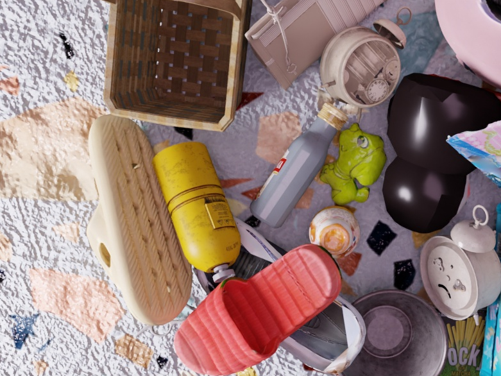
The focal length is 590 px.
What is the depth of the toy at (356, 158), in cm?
74.3
